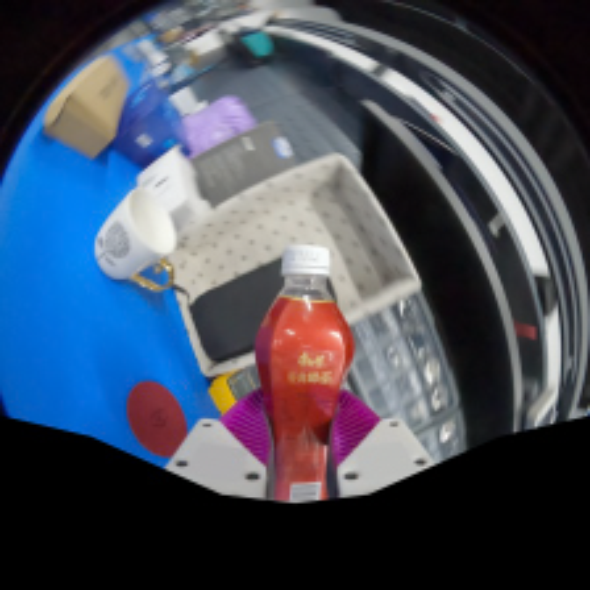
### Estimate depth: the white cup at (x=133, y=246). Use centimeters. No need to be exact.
18 centimeters

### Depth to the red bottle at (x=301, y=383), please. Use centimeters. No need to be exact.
10 centimeters

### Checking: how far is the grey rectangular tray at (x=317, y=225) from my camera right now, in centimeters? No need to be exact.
40 centimeters

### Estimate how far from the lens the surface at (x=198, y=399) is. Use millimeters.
282 millimeters

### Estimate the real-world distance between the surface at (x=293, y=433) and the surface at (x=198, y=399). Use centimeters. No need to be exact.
24 centimeters

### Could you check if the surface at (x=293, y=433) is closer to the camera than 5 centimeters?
No

